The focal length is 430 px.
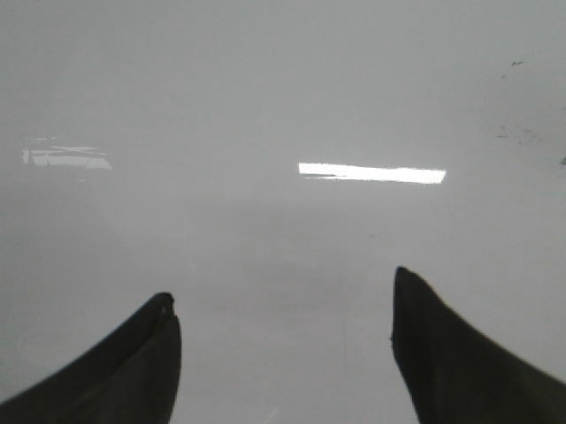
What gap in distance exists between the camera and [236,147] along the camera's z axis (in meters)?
0.371

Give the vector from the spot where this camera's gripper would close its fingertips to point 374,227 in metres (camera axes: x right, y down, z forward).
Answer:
(0.075, -0.011, 0.246)

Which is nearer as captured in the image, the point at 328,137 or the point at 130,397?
the point at 130,397

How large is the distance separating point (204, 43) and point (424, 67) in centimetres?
18.4

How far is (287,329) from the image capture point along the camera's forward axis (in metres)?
0.370

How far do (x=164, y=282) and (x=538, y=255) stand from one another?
12.19 inches

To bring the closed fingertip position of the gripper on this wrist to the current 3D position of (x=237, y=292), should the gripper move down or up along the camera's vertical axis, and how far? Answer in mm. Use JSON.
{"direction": "down", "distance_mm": 46}

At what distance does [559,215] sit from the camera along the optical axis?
35.0 centimetres

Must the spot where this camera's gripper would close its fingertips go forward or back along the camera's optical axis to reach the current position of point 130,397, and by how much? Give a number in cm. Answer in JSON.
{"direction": "back", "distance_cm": 3.3}

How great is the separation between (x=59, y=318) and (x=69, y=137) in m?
0.164

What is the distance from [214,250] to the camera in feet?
1.231

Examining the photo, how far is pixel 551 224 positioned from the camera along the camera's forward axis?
35.0 cm

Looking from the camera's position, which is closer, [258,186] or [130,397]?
[130,397]

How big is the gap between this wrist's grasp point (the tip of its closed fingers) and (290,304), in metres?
0.259

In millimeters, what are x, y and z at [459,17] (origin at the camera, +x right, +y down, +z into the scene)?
(145, -149, 355)

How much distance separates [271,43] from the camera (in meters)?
0.368

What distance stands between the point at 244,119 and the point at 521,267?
0.839 ft

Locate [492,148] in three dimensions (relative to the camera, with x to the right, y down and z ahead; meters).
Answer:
(0.171, -0.043, 0.354)

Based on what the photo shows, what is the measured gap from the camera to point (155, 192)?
0.380 metres

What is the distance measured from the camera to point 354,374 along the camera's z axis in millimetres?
365

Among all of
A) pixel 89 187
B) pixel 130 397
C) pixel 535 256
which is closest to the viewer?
pixel 130 397

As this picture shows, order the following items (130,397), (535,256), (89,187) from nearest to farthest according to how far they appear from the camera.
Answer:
(130,397)
(535,256)
(89,187)

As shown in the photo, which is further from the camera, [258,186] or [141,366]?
[258,186]

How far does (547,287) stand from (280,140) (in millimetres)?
246

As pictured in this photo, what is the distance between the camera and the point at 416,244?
0.359 meters

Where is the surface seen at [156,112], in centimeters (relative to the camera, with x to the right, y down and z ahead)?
(-10.6, -7.7, 37.7)

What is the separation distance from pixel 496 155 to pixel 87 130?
34.7 cm
